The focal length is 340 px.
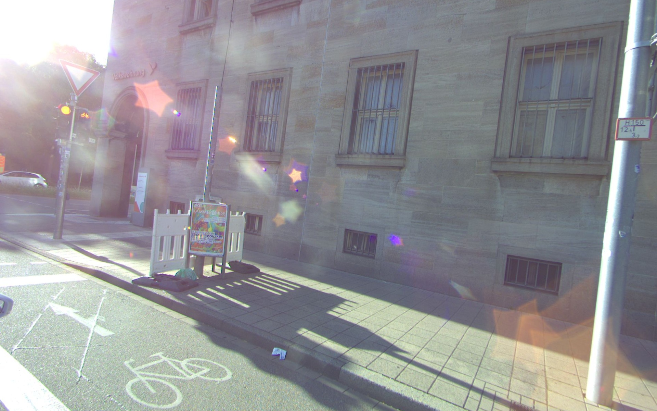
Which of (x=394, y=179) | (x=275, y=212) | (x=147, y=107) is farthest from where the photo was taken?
(x=147, y=107)

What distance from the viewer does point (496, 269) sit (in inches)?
241

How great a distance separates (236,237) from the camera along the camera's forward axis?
22.7ft

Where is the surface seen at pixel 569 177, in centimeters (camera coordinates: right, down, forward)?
(396, -59, 558)

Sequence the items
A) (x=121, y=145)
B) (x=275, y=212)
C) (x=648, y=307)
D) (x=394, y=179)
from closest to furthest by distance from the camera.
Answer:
1. (x=648, y=307)
2. (x=394, y=179)
3. (x=275, y=212)
4. (x=121, y=145)

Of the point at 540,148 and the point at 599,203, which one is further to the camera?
the point at 540,148

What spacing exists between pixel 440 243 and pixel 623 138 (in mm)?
3807

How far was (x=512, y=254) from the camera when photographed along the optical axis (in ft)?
19.7

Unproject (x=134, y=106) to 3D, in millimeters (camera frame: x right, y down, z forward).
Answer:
(-7958, -4233, 13762)

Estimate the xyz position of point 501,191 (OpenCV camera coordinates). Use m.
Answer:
(3.12, -0.41, 6.16)

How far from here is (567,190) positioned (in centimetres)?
565

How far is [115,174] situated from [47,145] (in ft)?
121

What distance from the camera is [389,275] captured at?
714 cm

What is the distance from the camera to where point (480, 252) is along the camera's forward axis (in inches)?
247

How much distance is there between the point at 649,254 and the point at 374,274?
4.46m

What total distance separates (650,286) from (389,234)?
418 cm

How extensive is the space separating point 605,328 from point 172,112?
40.9 ft

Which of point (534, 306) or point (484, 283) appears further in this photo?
point (484, 283)

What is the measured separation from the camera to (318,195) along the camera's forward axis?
8.21 meters

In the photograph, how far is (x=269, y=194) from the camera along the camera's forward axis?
355 inches

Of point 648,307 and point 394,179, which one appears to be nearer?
point 648,307

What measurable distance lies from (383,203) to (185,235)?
3987mm

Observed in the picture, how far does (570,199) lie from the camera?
5622 mm
